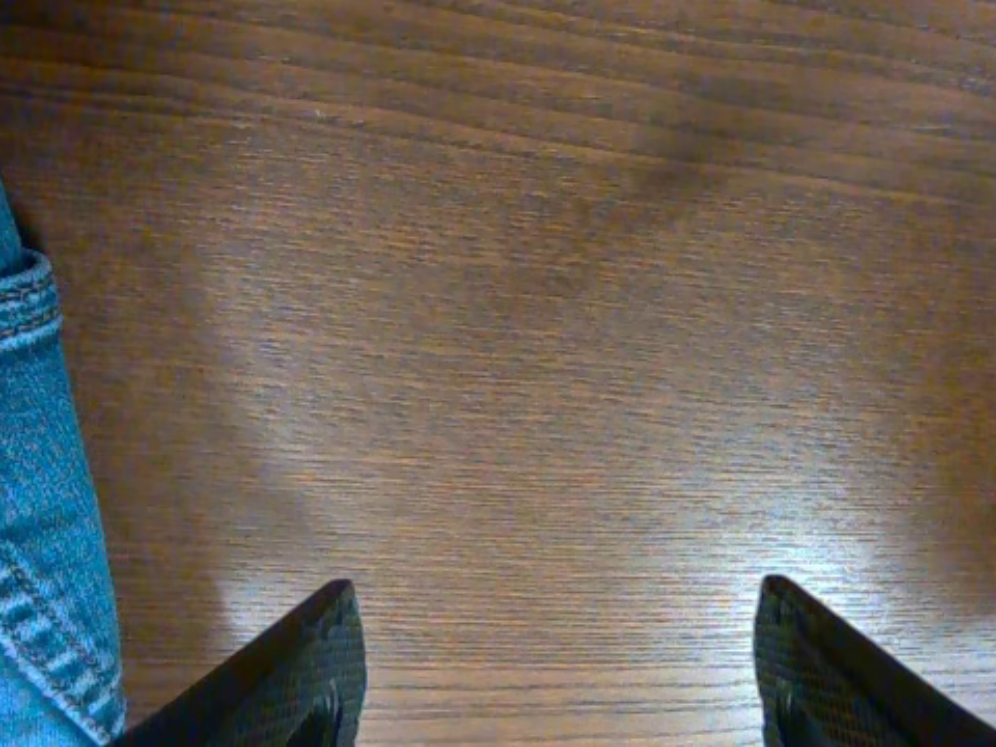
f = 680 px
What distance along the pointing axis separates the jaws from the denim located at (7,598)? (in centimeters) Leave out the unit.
3.5
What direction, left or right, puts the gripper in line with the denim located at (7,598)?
left
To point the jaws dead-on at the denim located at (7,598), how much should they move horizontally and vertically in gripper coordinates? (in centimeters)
left 11.7 and down 3.2
